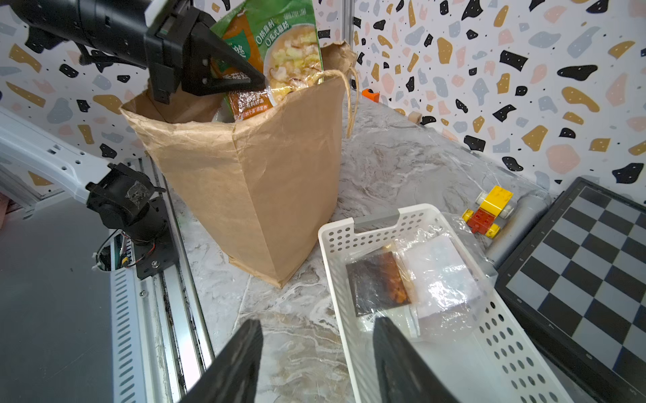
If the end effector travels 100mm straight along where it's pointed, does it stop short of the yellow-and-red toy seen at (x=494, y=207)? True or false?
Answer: True.
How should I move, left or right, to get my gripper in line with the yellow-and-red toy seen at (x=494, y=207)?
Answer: The yellow-and-red toy seen at (x=494, y=207) lies to the gripper's right.
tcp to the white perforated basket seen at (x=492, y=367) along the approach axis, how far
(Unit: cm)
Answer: The forward offset of the white perforated basket seen at (x=492, y=367) from the gripper's fingertips along the gripper's pointing direction is 11.9cm.
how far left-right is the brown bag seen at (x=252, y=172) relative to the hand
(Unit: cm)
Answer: To be in line with the brown bag seen at (x=252, y=172), the fingertips should slide 7.2cm to the left.
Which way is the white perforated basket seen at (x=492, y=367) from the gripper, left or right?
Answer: With respect to the fingers, the white perforated basket seen at (x=492, y=367) is located on the right.
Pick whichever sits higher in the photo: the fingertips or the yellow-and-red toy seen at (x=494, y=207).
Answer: The yellow-and-red toy seen at (x=494, y=207) is higher in the photo.
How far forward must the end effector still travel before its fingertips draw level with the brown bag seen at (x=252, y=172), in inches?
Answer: The gripper's remaining advance to be level with the brown bag seen at (x=252, y=172) is 6.4in.
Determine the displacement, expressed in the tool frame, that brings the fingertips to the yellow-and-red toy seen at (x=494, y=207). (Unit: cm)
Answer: In the gripper's frame, the offset from the fingertips to the yellow-and-red toy seen at (x=494, y=207) is 31.7cm to the right, 10.6cm down and 30.1cm forward.
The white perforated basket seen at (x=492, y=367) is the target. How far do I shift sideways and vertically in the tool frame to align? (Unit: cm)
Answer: To center the white perforated basket seen at (x=492, y=367) on the tool axis, the gripper moves 23.5cm to the right and 23.8cm down.
